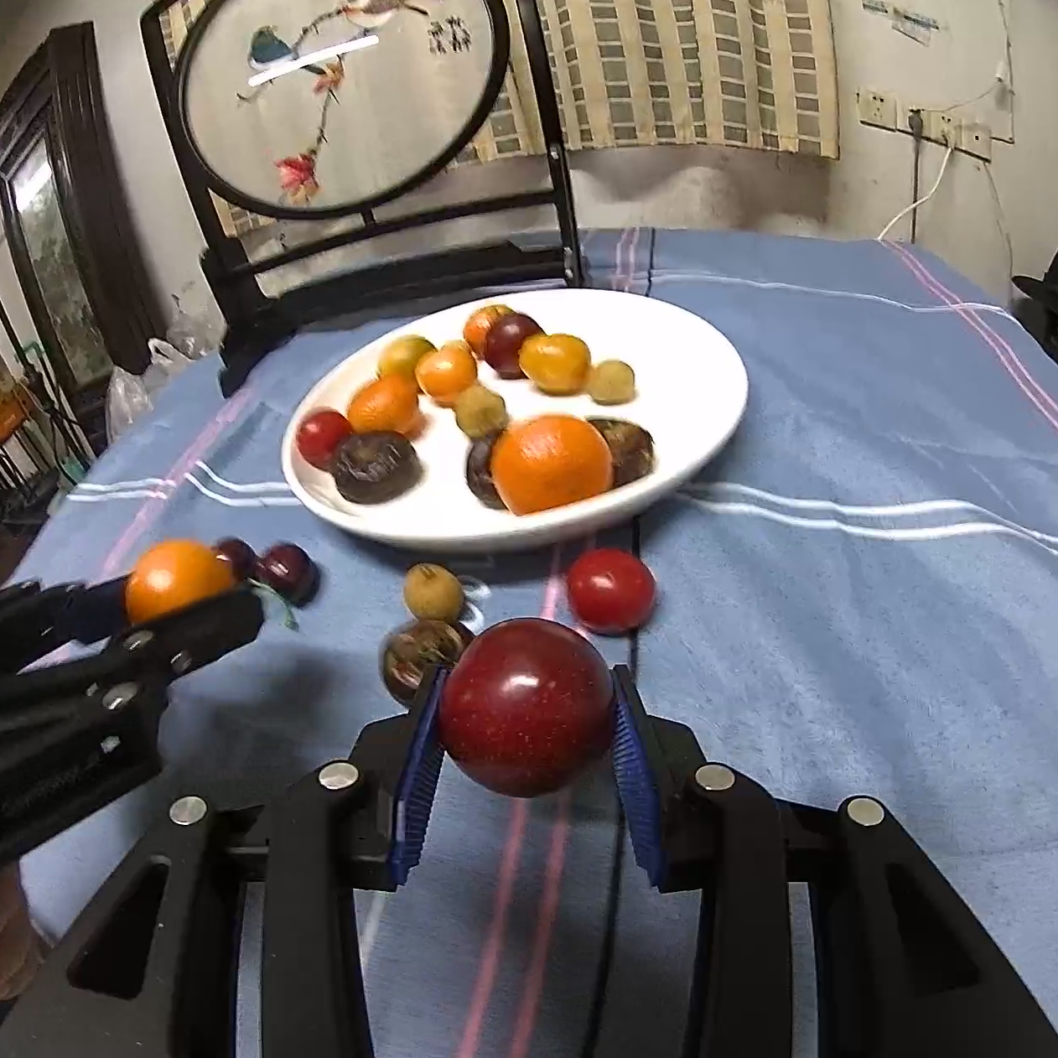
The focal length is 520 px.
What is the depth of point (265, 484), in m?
0.298
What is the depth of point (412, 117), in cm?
30.2
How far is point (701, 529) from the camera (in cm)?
21.3
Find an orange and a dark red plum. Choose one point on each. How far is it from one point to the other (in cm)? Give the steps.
Orange: pixel (178, 578), depth ≈ 12.6 cm
Dark red plum: pixel (526, 706), depth ≈ 9.3 cm
Gap across the image ≈ 10.4 cm
Depth gap = 12.6 − 9.3 = 3.3 cm
Straight-line distance = √(gap across the image² + depth gap²) = √(10.4² + 3.3²) = 10.9 cm
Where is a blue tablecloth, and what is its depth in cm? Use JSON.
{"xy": [904, 650], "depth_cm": 15.4}
